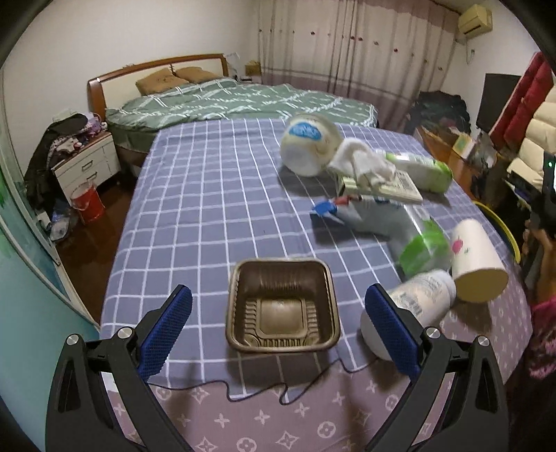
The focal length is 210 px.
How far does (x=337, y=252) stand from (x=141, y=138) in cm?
150.5

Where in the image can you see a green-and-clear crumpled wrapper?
(426, 249)

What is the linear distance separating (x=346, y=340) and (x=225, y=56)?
342.5 cm

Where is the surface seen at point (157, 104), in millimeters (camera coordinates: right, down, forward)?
(-981, -1042, 1354)

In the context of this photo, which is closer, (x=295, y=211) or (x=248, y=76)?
(x=295, y=211)

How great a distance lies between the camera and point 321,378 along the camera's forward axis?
120 millimetres

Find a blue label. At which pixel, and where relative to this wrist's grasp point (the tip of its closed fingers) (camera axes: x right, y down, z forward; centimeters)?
[304,130], offset (3.7, -16.1, 12.0)

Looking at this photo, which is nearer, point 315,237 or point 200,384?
point 200,384

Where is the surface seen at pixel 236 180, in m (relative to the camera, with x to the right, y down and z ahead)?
(-0.053, -0.066, 0.281)

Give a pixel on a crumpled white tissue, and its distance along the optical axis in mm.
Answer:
(361, 158), 246 mm

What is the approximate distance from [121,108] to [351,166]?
2.126 meters

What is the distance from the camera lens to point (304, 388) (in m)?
0.115

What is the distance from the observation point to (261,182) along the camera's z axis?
282 millimetres

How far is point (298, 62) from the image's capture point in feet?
8.051

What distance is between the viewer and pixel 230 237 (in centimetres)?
21.0

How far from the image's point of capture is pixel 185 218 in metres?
0.224

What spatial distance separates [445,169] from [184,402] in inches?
17.96

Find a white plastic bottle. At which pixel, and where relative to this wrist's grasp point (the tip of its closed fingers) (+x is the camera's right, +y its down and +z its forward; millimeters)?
(415, 306), offset (92, 16, -18)

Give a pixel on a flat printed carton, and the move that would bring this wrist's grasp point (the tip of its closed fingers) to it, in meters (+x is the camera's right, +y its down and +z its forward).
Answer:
(396,190), offset (0.158, -0.086, 0.113)

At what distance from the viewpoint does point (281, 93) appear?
1718 millimetres

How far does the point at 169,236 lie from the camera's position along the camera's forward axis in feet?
0.670

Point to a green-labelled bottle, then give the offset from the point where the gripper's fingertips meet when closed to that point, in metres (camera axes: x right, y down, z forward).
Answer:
(422,169), offset (0.247, -0.136, 0.156)

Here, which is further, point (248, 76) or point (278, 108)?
point (248, 76)
